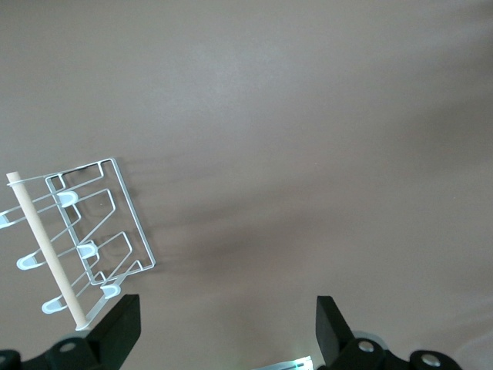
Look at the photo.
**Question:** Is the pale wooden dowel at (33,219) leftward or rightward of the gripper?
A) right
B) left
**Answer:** B

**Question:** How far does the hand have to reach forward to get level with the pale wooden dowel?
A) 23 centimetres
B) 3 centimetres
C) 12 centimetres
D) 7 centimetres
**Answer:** A

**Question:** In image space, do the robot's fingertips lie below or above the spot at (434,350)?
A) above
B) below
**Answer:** A

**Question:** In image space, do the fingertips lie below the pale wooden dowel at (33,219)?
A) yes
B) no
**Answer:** A

